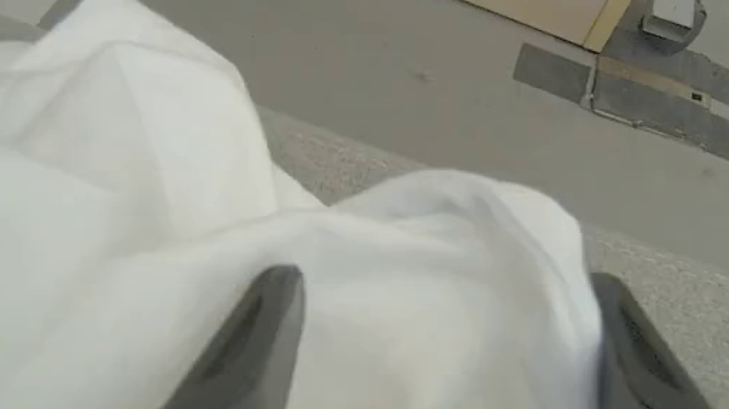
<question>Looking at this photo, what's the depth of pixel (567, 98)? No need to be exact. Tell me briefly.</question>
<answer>68 centimetres, roughly.</answer>
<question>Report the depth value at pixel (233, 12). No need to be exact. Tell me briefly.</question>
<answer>67 centimetres, roughly.</answer>
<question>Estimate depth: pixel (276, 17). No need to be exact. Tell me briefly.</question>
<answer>68 centimetres, roughly.</answer>
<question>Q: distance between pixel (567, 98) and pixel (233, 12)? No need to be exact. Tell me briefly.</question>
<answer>Around 33 centimetres.</answer>
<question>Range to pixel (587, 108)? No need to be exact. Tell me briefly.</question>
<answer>That's 67 centimetres.</answer>
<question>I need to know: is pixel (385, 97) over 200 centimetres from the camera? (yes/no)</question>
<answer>No</answer>
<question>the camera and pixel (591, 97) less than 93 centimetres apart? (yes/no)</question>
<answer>Yes</answer>
